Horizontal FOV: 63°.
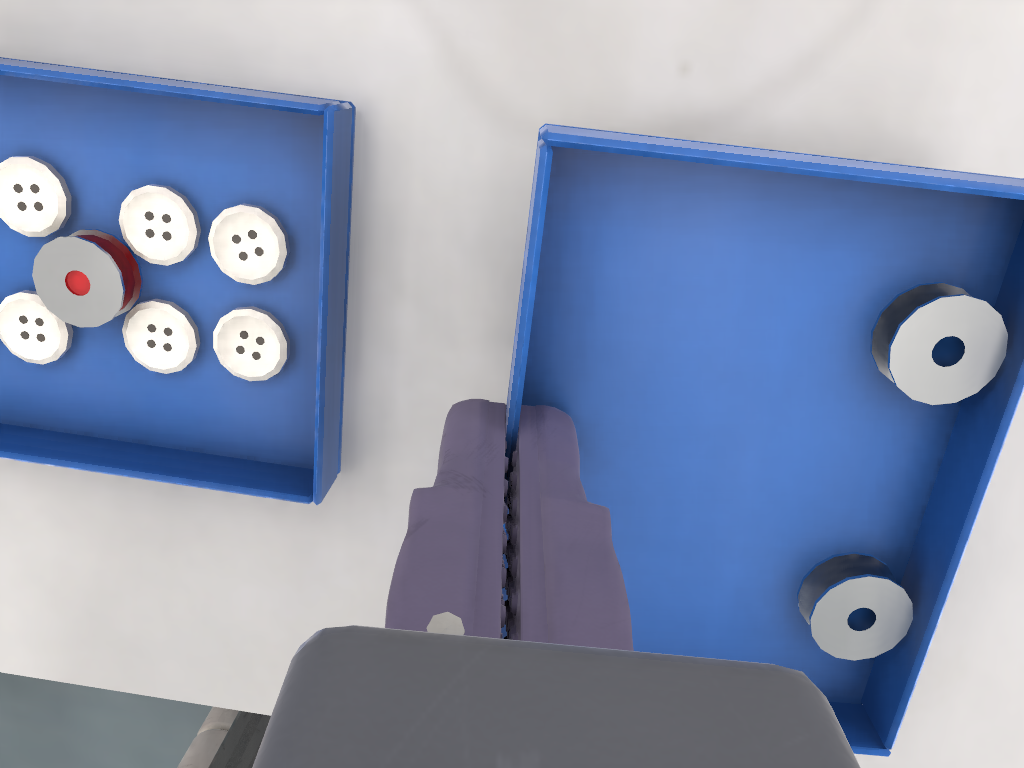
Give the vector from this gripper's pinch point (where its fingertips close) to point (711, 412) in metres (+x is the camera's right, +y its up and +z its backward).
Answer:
(0.040, 0.006, 0.002)

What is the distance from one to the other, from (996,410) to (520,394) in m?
0.087

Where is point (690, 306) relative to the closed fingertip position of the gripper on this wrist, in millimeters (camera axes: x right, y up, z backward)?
(34, 26, 10)

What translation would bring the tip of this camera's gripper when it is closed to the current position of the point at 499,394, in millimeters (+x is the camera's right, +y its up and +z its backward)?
(-2, 9, -34)

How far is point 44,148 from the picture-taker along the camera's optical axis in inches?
7.37

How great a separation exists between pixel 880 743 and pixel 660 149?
13.6 centimetres

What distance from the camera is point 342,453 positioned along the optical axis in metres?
0.212

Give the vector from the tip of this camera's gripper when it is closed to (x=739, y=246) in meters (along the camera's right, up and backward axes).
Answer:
(0.042, 0.036, 0.015)

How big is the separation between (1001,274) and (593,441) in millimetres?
82

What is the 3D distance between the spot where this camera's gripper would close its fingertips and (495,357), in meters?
0.035

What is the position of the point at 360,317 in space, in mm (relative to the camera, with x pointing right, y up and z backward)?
(-36, 16, -198)

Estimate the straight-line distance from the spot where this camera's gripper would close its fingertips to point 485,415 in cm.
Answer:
1.4

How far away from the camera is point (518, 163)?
182 mm

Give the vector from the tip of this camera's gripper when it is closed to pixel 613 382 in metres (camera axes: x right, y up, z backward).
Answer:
(0.021, 0.012, 0.005)

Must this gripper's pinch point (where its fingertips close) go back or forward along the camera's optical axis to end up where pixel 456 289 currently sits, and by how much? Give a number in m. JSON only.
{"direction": "forward", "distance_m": 0.025}

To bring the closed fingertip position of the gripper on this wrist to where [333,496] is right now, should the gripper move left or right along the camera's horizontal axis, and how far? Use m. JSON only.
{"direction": "left", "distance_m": 0.045}

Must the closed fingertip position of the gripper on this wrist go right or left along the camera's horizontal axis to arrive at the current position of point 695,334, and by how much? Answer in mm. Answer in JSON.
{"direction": "right", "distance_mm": 36}

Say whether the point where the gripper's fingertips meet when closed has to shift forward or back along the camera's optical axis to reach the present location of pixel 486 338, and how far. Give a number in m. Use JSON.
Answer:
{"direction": "forward", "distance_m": 0.029}

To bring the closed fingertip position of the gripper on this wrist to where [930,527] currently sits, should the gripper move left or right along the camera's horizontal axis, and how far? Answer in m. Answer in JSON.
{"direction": "right", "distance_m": 0.086}

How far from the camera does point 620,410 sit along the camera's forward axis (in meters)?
0.166
